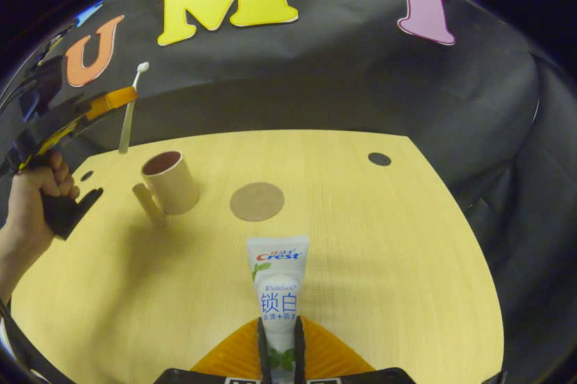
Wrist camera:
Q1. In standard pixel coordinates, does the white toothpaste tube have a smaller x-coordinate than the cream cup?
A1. no

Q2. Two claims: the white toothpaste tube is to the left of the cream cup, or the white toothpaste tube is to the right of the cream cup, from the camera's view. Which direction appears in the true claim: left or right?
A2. right

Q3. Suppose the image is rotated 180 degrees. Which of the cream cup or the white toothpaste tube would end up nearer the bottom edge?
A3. the cream cup

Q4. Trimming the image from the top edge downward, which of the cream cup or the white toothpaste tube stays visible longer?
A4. the white toothpaste tube

